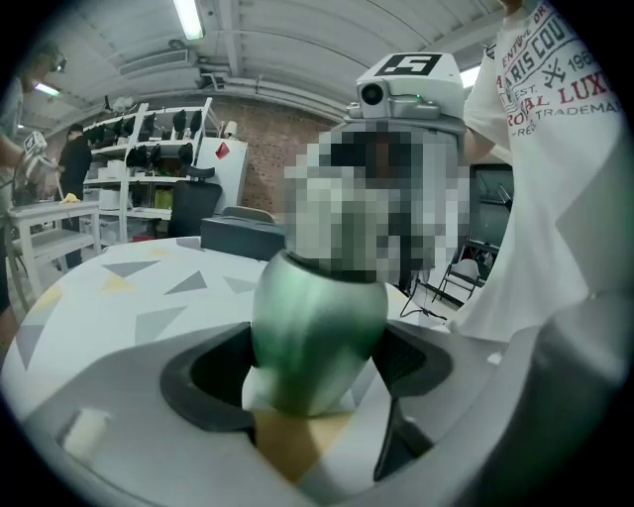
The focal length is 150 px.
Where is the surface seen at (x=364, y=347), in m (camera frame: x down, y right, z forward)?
(0.061, 0.032, 0.080)

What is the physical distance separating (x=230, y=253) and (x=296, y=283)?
0.303 meters

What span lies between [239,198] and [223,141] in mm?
693

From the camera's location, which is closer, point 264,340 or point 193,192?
point 264,340

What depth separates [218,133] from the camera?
1.585m

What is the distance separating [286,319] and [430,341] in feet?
0.264

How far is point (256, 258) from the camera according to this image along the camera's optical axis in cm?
32.4

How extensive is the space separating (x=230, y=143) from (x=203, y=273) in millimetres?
1776

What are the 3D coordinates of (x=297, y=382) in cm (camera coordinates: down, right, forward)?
(8.7, -1.0, 7.7)

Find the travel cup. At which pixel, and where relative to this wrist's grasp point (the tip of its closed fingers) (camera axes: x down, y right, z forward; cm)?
[317,332], offset (-1.0, -0.6, -3.8)

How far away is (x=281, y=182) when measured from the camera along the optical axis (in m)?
2.177

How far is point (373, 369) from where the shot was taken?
0.362ft

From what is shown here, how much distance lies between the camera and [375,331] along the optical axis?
0.082 meters

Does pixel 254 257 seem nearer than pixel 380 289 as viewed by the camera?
No

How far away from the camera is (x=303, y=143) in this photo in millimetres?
2084

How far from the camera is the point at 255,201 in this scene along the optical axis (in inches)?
84.39

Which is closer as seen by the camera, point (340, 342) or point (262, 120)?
point (340, 342)

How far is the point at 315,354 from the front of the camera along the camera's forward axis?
73 millimetres
